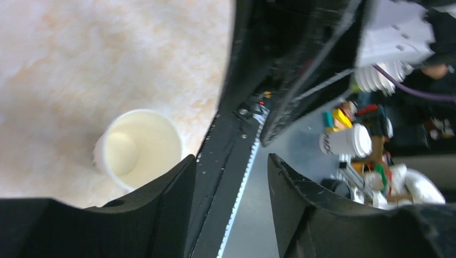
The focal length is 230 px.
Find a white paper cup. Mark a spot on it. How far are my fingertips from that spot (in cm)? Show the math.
Where the fingertips would meet: pixel (231, 159), depth ≈ 14.9 cm
White paper cup: pixel (349, 142), depth ≈ 63.8 cm
Forward = object depth - fingertip depth = 63.8 - 14.9 = 48.9 cm
Right of the fingertips ≈ 32.4 cm
Down from the fingertips ≈ 1.7 cm
Distance = sqrt(forward^2 + right^2 + down^2) = sqrt(48.9^2 + 32.4^2 + 1.7^2) = 58.7 cm
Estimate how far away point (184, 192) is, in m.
0.107
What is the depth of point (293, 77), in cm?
14.2
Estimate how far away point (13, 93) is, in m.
0.262
